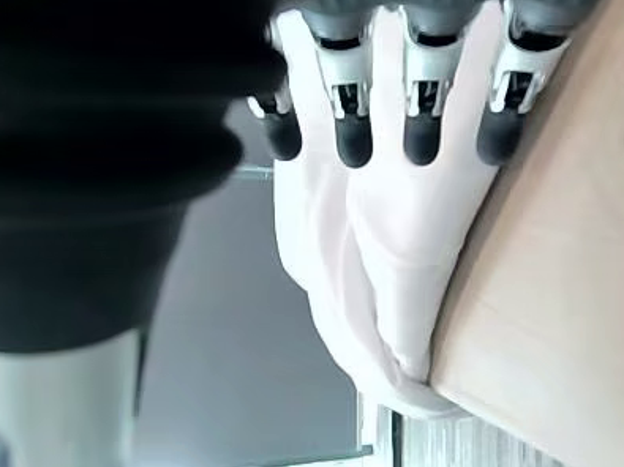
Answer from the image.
What distance is there between the spot at pixel (488,310) and the spot at pixel (536,67) (cm)? Format: JSON

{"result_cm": 22.7}

How far is the spot at pixel (97,344) from me, looking through this camera (cm)? Format: JSON

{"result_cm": 7.5}

Find the distance between the spot at pixel (147,311) and the spot at pixel (75,354). In cm, please. Format: JSON

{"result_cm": 1.1}

Distance between the spot at pixel (97,344) and the spot at pixel (443,10) please
In cm, please. Format: JSON

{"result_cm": 8.8}

Guess how far the spot at pixel (147,311) is from the lens. In cm, please. Format: JSON

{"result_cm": 8.0}

Okay, the spot at pixel (75,354) versus the spot at pixel (443,10): which one's closer to the camera? Format: JSON

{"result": "spot at pixel (75,354)"}

distance from camera to the spot at pixel (488,310) (cm)? Format: JSON

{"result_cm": 31.9}

